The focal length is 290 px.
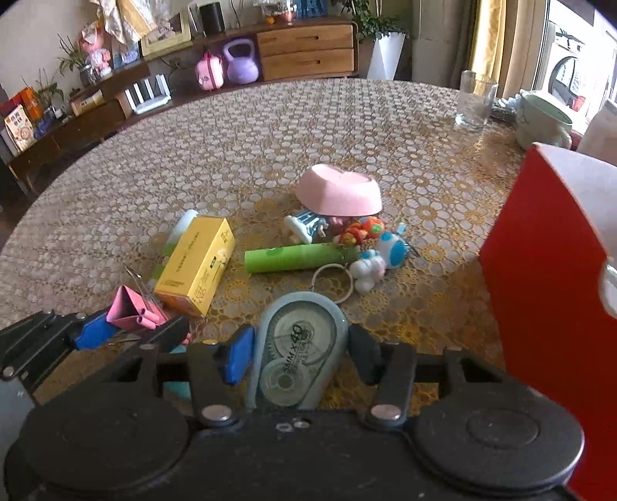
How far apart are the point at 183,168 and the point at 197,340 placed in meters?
0.222

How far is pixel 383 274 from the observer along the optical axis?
0.191 m

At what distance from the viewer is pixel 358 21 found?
1.072 m

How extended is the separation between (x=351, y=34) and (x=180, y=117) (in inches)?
48.92

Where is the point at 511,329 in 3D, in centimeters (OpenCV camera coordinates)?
(13.8, 4.4, 15.1)

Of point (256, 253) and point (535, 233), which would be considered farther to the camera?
point (256, 253)

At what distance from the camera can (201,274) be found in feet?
0.610

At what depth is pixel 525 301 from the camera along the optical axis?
0.138m

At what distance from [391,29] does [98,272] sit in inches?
65.47

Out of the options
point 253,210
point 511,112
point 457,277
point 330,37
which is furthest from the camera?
point 330,37

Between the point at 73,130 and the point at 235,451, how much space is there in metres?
2.010

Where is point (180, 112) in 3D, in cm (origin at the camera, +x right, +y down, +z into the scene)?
(-21.8, -26.8, 42.9)

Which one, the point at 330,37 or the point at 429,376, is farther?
the point at 330,37

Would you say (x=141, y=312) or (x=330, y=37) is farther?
(x=330, y=37)

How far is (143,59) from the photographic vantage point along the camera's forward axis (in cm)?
115.3

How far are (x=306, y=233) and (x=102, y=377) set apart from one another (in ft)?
0.536

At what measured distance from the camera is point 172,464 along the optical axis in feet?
0.126

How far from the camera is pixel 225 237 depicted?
0.208 m

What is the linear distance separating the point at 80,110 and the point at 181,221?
1.749 meters

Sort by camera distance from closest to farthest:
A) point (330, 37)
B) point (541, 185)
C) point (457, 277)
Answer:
1. point (541, 185)
2. point (457, 277)
3. point (330, 37)

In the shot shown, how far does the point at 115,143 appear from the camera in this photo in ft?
1.339

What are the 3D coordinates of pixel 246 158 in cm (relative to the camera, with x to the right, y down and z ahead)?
(-6.4, -11.9, 30.8)

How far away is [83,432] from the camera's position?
38 mm
